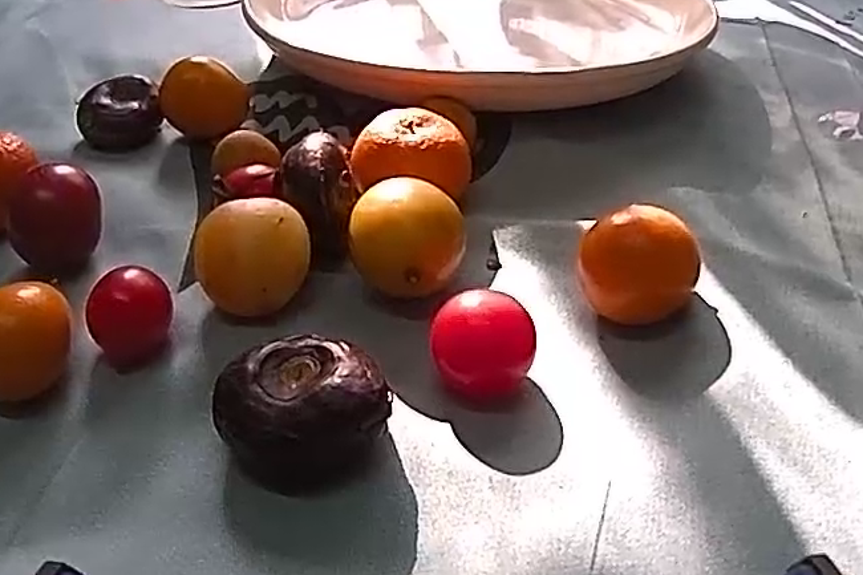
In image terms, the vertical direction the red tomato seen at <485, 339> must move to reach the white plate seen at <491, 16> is up.
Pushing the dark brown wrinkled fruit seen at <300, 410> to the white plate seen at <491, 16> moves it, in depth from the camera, farther
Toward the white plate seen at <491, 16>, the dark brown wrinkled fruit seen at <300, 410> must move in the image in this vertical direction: up.
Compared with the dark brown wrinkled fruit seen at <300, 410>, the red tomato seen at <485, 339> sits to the right in the photo.
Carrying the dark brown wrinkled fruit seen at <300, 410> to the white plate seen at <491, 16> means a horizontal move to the right in the frame.
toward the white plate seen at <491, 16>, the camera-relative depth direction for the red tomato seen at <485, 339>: farther
